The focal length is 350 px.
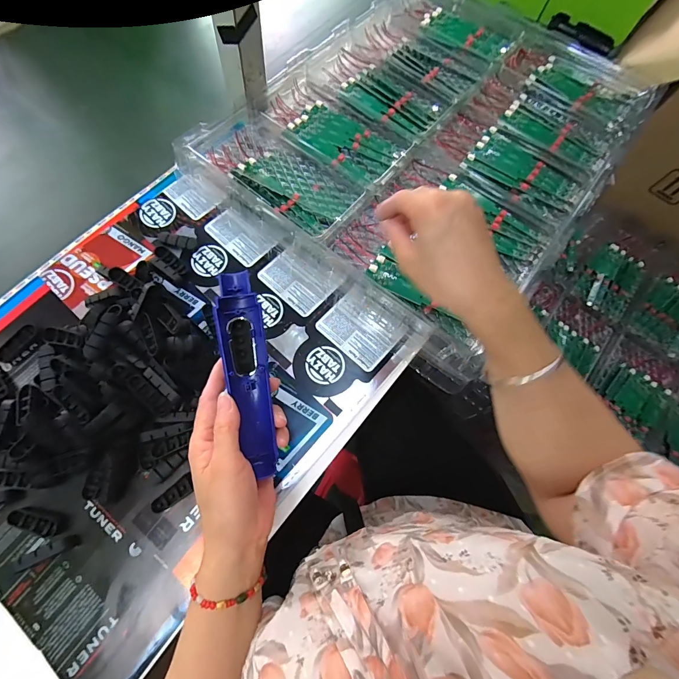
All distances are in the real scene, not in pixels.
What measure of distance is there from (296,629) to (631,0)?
96.1 centimetres

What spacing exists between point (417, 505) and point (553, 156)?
49.3 centimetres

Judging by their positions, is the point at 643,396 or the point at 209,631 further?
the point at 643,396

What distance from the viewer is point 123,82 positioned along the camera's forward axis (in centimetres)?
57.9

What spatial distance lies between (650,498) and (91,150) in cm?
80.7

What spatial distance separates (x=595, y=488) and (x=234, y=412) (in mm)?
276

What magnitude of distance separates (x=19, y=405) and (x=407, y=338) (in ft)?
1.322

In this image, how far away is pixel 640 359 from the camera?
58.8cm

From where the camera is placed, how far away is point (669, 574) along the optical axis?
0.191 m

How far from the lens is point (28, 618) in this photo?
0.970ft

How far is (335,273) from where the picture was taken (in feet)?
1.371

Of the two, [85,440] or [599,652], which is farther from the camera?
[85,440]

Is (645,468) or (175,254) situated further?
(175,254)

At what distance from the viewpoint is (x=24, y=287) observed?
1.248 feet

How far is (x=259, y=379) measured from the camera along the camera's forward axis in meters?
0.305

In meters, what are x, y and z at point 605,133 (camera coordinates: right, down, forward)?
(0.375, -0.294, 0.515)

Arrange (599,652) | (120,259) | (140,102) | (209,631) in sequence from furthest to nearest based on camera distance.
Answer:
1. (140,102)
2. (120,259)
3. (209,631)
4. (599,652)

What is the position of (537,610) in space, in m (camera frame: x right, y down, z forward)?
(0.102, 0.141, 0.190)

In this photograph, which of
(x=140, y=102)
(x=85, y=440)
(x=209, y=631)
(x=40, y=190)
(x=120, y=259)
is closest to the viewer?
(x=209, y=631)

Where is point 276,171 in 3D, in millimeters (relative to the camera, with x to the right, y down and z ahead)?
(-81, -210, 432)

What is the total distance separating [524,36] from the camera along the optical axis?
1.875ft

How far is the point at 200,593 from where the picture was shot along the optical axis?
25.6cm
